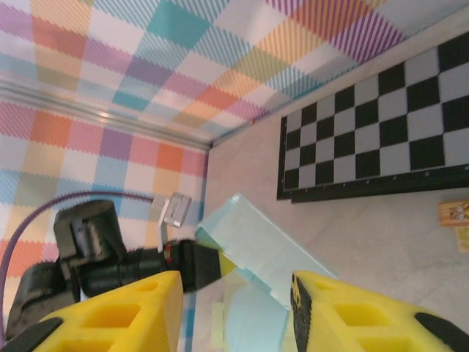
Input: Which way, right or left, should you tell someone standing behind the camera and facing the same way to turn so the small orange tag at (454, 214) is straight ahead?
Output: Right
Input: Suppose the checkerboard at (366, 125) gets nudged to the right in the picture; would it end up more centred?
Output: No
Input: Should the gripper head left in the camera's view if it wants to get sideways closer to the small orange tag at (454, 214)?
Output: No
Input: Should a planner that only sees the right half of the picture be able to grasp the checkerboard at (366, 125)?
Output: Yes
